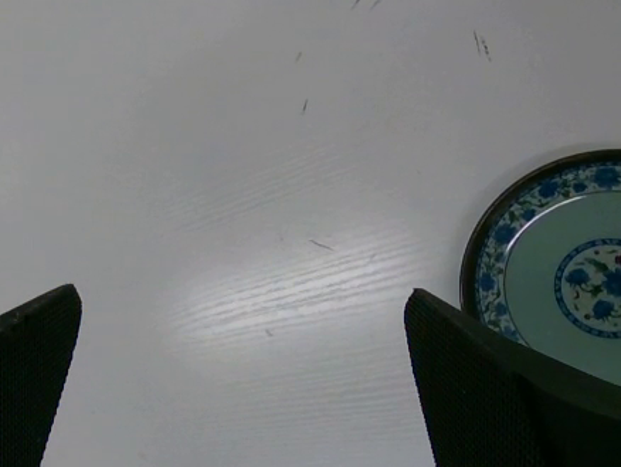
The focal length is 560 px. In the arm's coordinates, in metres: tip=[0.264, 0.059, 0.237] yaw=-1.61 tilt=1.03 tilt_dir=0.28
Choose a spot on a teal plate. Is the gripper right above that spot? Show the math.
Teal plate: pixel (582, 268)
Where the gripper would land: (418, 285)
Offset right in the image ≈ 0.090 m
Offset up in the image ≈ 0.010 m
Image right, in the arm's axes = (cos(yaw), sin(yaw)) = (cos(-1.61), sin(-1.61)) = (-0.039, -0.999)
Image up, in the arm's axes = (-sin(yaw), cos(yaw)) = (0.999, -0.039)
Move = offset right * image right + offset up * image up = 0.090 * (-0.039, -0.999) + 0.010 * (0.999, -0.039) = (0.006, -0.090) m
New position = tip + move = (0.264, 0.059) + (0.006, -0.090) = (0.270, -0.031) m
Distance to move = sqrt(0.006^2 + (-0.090)^2) = 0.090 m
Lined up (within 0.02 m)? 0.090 >= 0.02, so no
